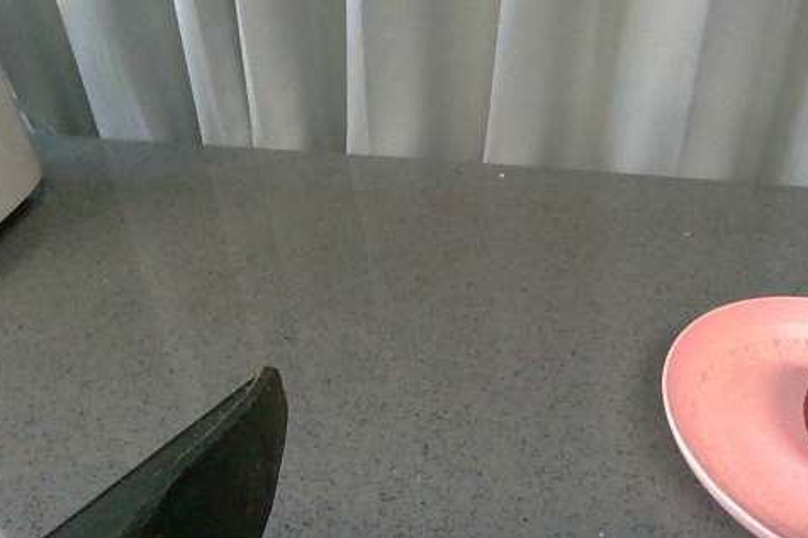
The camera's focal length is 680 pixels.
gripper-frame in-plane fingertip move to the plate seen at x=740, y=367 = right by 164mm and down by 230mm
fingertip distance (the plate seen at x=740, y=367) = 401mm
